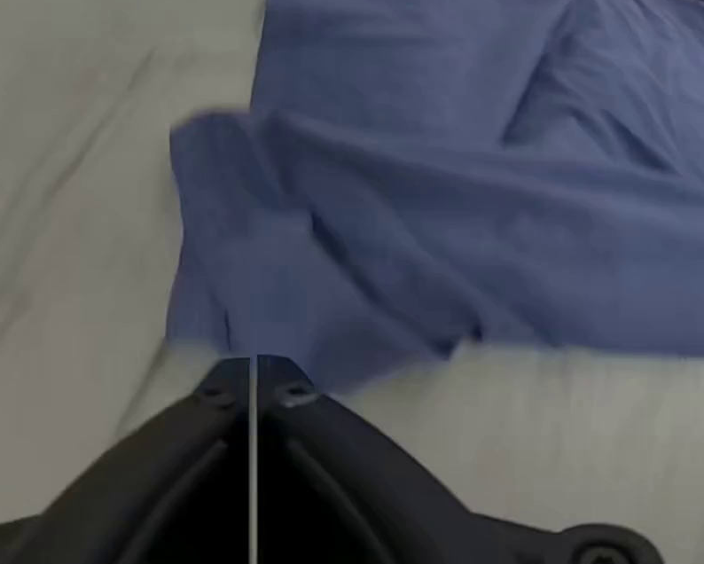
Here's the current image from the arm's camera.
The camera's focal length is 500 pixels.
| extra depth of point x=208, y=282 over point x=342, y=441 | 0.10m. |
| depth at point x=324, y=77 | 0.24m. |
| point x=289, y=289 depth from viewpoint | 0.19m. |
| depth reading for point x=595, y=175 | 0.25m. |
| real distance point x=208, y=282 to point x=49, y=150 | 0.09m. |
